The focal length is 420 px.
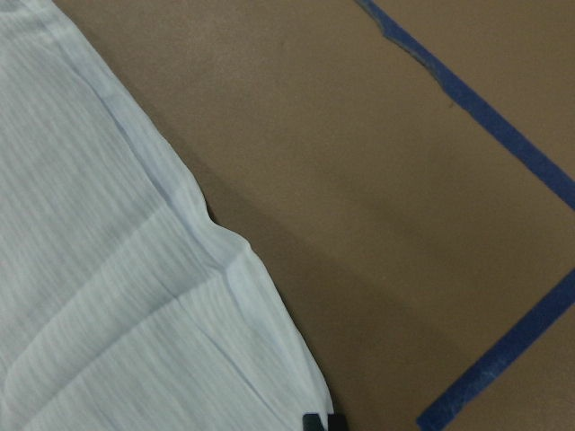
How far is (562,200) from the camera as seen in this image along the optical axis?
181 mm

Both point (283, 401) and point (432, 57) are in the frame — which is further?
point (432, 57)

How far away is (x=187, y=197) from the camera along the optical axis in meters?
0.194

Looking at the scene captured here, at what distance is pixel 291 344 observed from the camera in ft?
0.579

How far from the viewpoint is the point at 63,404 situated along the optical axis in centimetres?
18.7

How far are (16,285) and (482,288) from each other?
21.5 cm

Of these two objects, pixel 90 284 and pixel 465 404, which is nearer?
pixel 465 404

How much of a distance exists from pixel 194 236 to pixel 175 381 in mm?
64

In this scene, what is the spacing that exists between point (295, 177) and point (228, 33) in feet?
0.277

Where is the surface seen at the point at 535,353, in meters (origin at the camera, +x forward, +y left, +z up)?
(0.172, -0.103, -0.058)

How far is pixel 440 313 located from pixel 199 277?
10.7 cm

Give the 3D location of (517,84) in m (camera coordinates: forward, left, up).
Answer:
(0.193, -0.106, 0.060)

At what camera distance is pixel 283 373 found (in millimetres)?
178

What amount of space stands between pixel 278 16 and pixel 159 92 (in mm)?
72

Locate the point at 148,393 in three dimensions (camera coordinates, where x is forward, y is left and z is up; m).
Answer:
(0.183, 0.062, -0.079)

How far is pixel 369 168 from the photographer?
193 millimetres

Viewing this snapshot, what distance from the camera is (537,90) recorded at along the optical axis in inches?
7.52

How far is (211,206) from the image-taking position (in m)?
0.198

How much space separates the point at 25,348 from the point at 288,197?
143mm

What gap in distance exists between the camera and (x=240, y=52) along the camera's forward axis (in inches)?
8.30
